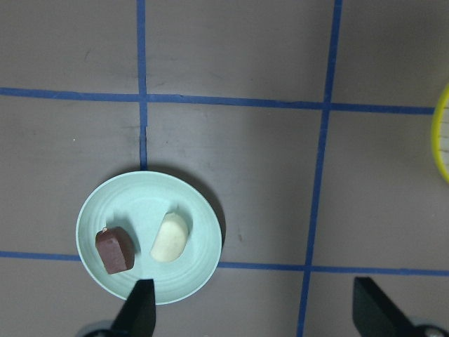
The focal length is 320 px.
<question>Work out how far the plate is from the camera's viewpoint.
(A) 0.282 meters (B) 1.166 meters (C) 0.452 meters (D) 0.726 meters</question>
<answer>(C) 0.452 meters</answer>
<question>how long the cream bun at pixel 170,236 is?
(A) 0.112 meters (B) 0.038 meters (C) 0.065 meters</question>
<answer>(C) 0.065 meters</answer>
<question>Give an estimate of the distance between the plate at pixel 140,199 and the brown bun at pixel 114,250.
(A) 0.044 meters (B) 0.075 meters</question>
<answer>(B) 0.075 meters</answer>
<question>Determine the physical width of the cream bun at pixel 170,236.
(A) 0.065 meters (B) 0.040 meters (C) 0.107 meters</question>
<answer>(B) 0.040 meters</answer>
